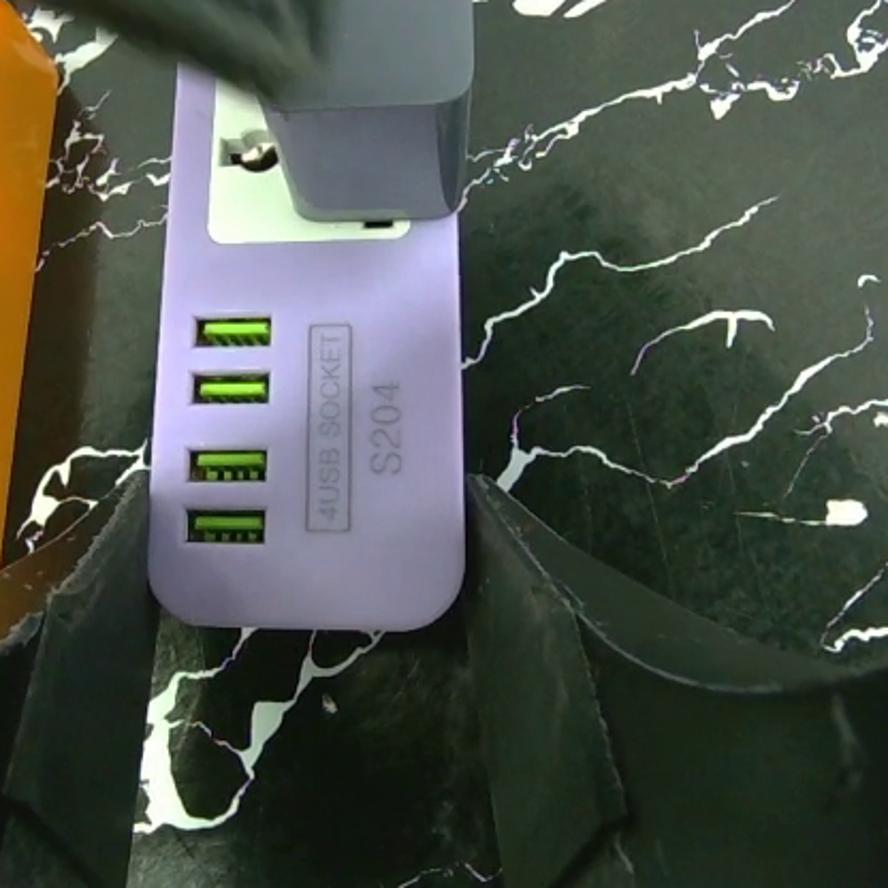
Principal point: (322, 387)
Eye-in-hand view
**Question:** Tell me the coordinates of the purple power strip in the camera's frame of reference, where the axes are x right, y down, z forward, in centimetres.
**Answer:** [0.6, 1.8, 12.5]

